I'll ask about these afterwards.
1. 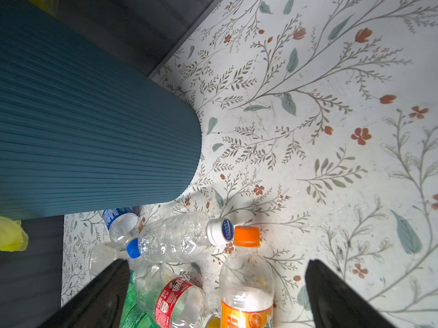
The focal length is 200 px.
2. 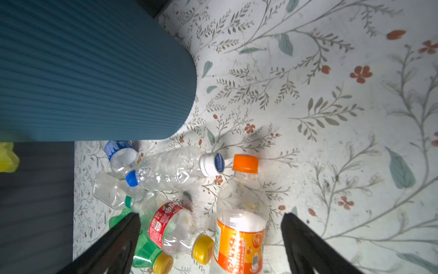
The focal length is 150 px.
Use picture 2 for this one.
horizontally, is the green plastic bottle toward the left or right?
left
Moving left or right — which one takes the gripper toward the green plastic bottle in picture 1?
left
